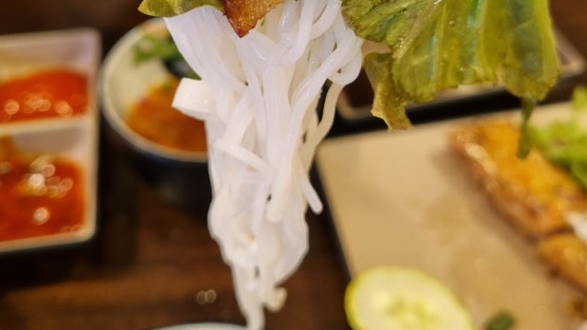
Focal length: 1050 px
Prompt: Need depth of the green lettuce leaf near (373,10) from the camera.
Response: 13.6 in

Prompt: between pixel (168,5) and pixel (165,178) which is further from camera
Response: Pixel (165,178)

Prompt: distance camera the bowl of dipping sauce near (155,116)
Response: 20.2 in

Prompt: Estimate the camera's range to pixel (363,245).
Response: 18.6 in

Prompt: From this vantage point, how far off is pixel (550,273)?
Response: 18.5 in

